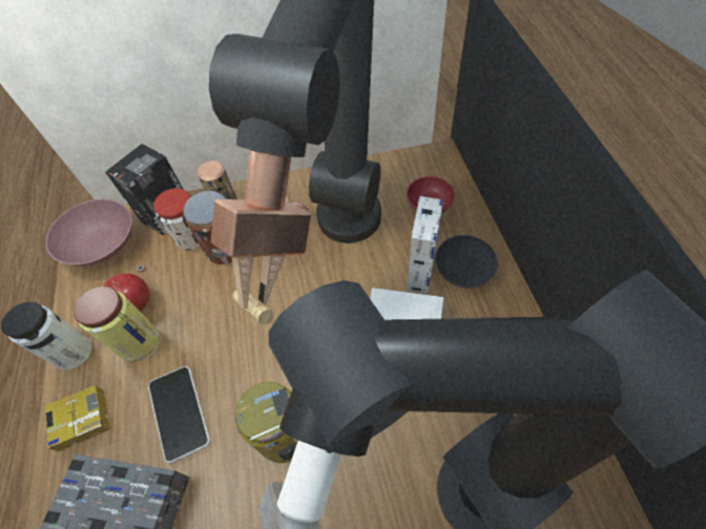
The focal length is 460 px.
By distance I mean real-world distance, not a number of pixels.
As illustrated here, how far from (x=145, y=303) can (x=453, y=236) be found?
60.5 cm

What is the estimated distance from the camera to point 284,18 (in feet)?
1.747

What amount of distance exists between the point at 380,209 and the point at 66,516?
0.721 metres

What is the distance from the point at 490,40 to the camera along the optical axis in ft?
2.676

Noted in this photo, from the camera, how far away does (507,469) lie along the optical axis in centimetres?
49.4

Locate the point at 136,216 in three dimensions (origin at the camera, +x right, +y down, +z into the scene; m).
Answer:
(-0.471, -0.105, 1.047)

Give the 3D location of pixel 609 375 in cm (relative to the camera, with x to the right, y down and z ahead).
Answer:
(19.6, 8.4, 33.8)

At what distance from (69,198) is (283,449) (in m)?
1.799

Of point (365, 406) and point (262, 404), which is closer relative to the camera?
point (365, 406)

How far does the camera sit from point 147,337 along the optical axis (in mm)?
832

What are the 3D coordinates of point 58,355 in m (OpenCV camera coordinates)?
(-0.490, 0.152, 0.810)

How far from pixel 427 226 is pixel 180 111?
680 mm

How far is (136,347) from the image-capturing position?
0.820m

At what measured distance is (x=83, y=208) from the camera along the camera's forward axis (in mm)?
1014

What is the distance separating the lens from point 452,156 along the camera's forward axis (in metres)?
1.091

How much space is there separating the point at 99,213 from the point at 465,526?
0.930 m

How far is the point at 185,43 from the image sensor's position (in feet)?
3.178

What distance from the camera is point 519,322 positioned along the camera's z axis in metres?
0.380

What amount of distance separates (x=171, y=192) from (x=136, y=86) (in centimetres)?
28.5
